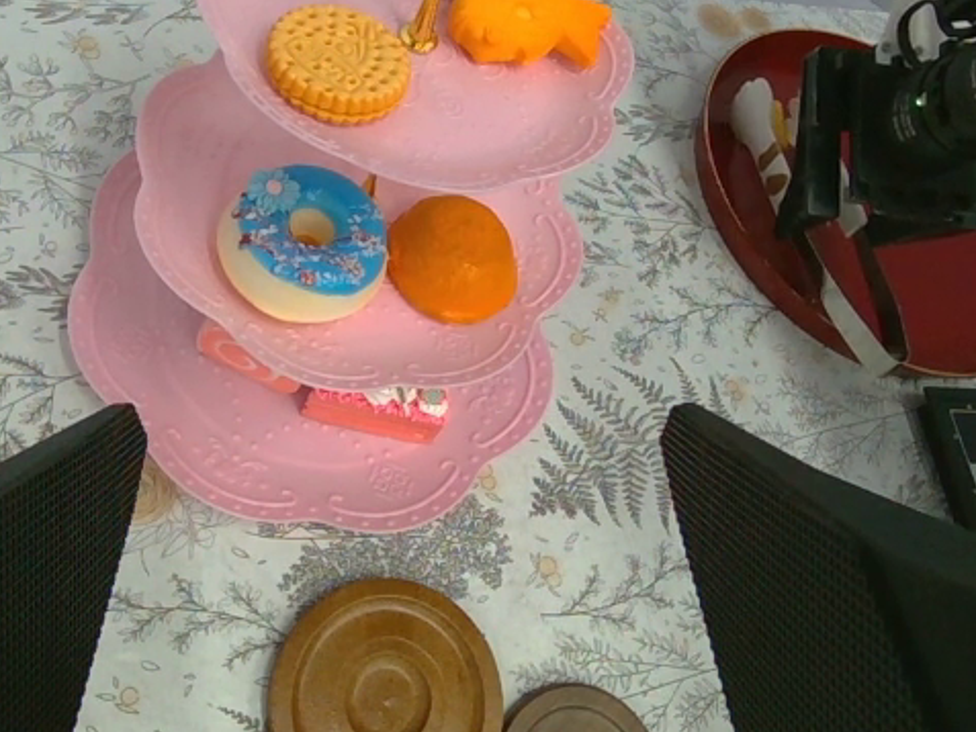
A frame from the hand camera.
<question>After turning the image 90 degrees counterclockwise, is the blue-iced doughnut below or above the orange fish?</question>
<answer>Below.</answer>
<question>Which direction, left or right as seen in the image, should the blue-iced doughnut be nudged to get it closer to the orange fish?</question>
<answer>Right.</answer>
